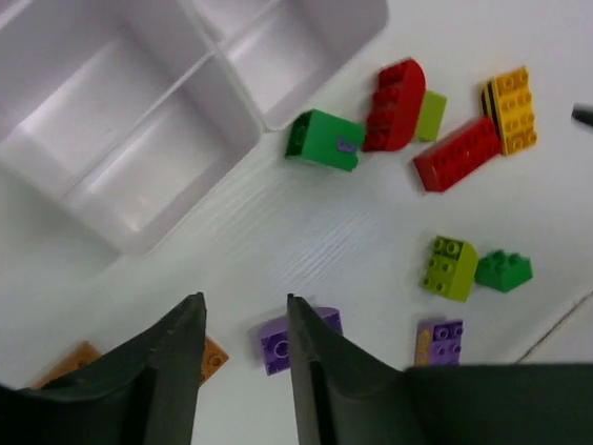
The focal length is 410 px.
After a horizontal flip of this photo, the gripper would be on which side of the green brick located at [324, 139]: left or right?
right
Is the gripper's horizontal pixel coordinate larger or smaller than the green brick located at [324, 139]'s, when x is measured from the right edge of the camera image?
larger
